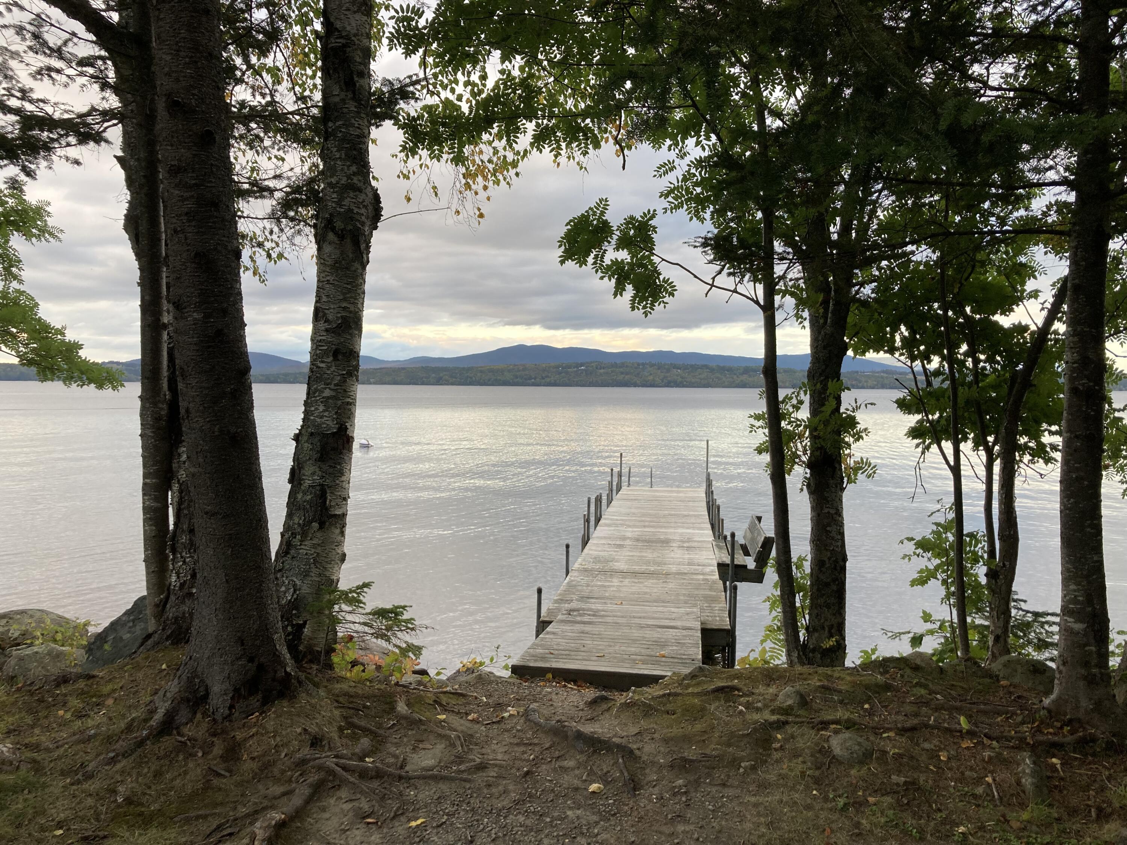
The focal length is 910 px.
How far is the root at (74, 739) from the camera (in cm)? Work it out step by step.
Endpoints: (45, 748), (97, 731)
Physical size ≈ 26.2 cm
Size in pixels = sqrt((97 - 45)^2 + (748 - 731)^2) = 55 px
Depth = focal length * physical size / size in pixels = 910 * 26.2 / 55 = 433.5 cm
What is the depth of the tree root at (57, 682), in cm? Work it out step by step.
Endpoints: (25, 686), (95, 673)
Physical size ≈ 41.4 cm
Size in pixels = sqrt((95 - 25)^2 + (686 - 673)^2) = 71 px
Depth = focal length * physical size / size in pixels = 910 * 41.4 / 71 = 530.6 cm
